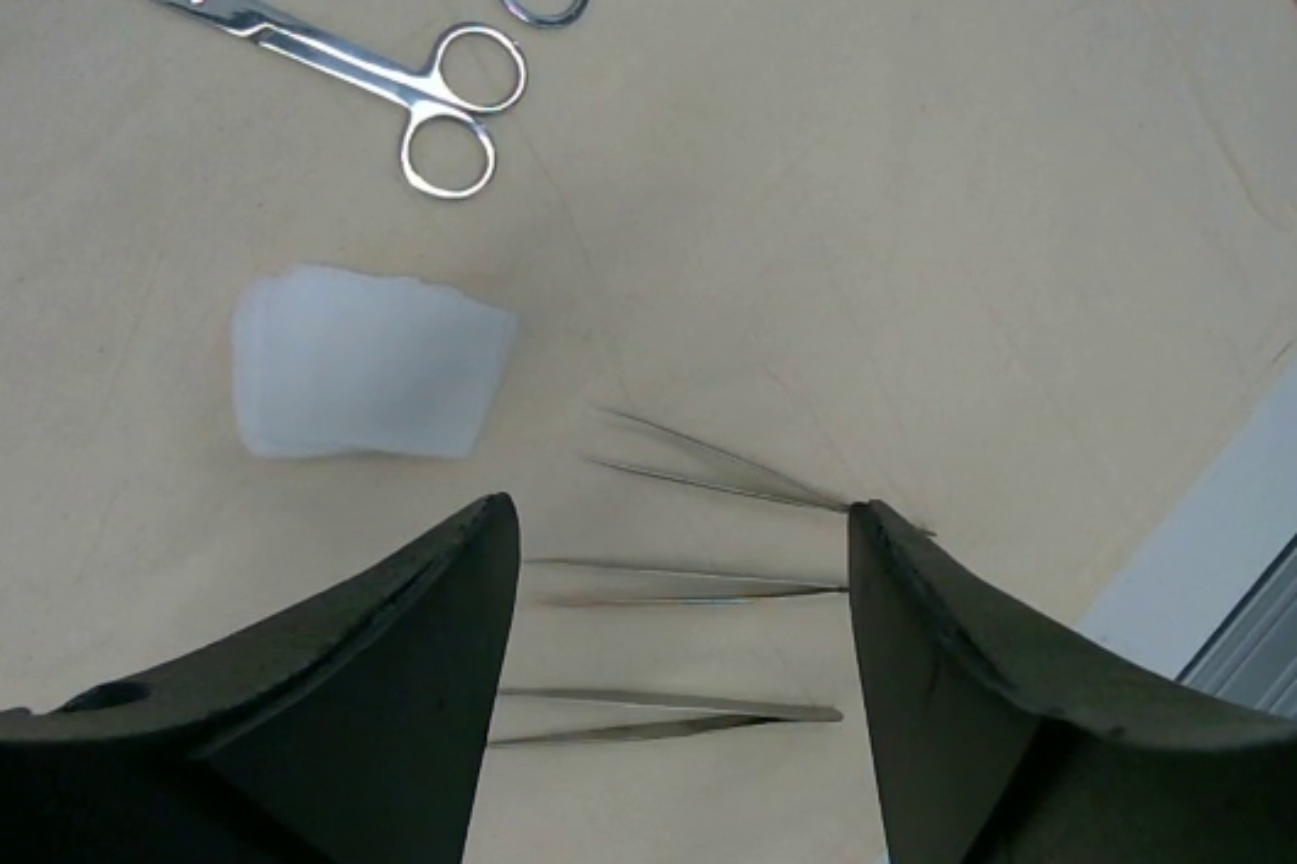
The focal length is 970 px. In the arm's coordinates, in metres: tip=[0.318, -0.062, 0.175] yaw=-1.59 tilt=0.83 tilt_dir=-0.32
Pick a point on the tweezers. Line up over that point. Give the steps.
Tweezers: pixel (784, 588)
Where the gripper would land: (553, 411)
Error right in the picture ≈ 0.078 m
Error up in the picture ≈ -0.064 m
Picture right, in the arm's axes = (cos(yaw), sin(yaw)) = (cos(-1.59), sin(-1.59)) = (-0.019, -1.000)
Picture up, in the arm's axes = (-sin(yaw), cos(yaw)) = (1.000, -0.019)
Move = error right × picture right + error up × picture up = 0.078 × (-0.019, -1.000) + (-0.064) × (1.000, -0.019) = (-0.065, -0.077) m
Goal = tip + move = (0.318, -0.062) + (-0.065, -0.077) = (0.253, -0.139) m
Distance to move = √((-0.065)² + (-0.077)²) = 0.101 m
Lined up before the move (within 0.02 m)? 0.101 ≥ 0.02, so no
